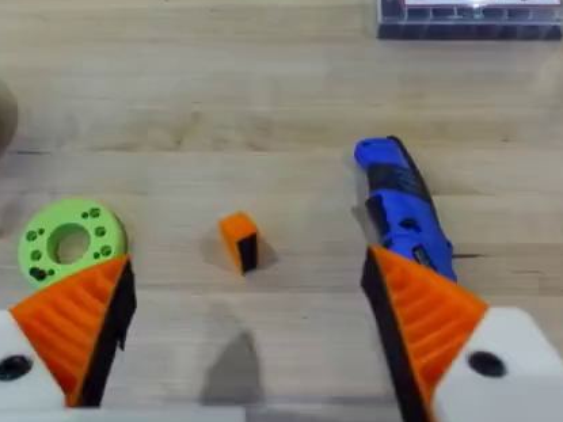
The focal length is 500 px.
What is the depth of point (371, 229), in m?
0.441
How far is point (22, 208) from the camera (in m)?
0.465
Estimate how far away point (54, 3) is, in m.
0.557
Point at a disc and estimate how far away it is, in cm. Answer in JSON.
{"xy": [69, 238], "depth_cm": 44.8}
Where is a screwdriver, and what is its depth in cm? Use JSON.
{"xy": [400, 208], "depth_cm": 40.7}
